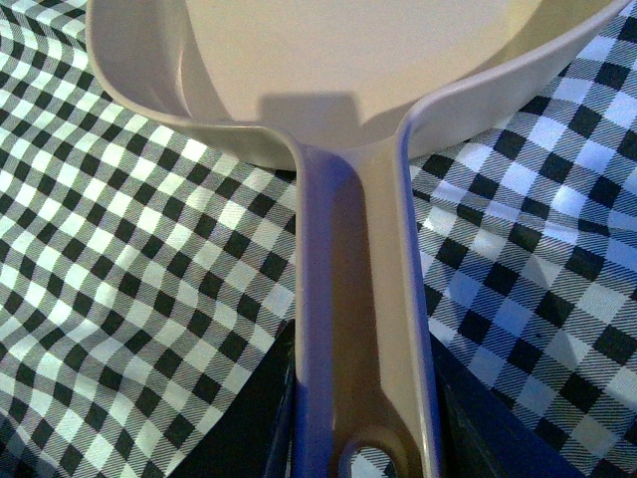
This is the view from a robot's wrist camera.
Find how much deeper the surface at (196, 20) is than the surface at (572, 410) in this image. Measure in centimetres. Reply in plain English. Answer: The surface at (196, 20) sits 7 centimeters further back.
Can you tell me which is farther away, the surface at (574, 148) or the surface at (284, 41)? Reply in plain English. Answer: It would be the surface at (284, 41).
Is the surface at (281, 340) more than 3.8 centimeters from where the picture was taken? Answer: yes
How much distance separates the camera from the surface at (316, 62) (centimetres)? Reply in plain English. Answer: Approximately 18 centimeters.
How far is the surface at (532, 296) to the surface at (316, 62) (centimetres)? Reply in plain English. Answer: Roughly 13 centimeters.
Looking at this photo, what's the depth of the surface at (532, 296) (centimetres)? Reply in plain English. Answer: Roughly 14 centimeters from the viewpoint.
